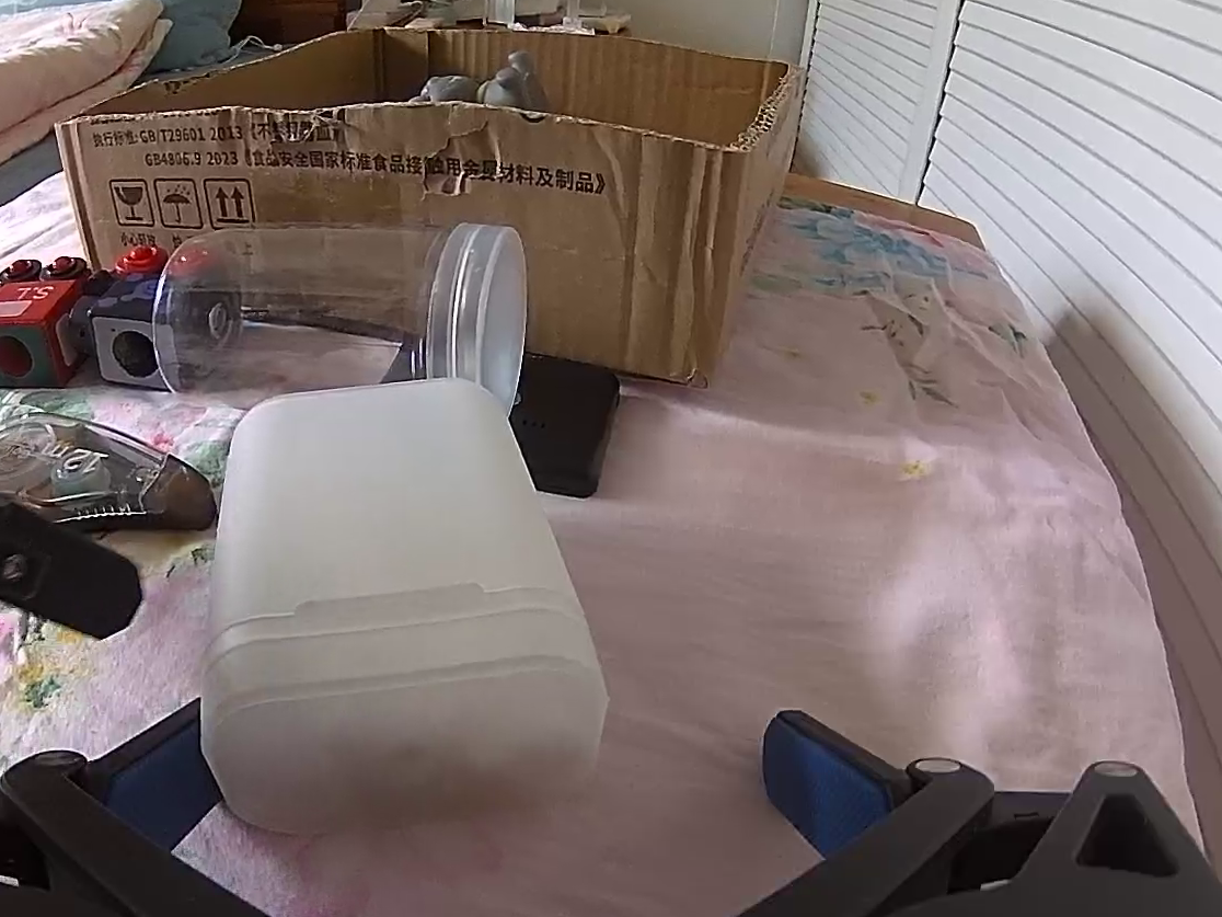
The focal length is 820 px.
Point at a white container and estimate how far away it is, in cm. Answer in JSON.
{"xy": [399, 655], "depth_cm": 10.5}
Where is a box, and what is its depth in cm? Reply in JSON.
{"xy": [636, 195], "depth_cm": 20.2}
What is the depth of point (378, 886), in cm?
13.0
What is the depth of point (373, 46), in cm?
42.4
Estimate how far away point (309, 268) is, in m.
0.191
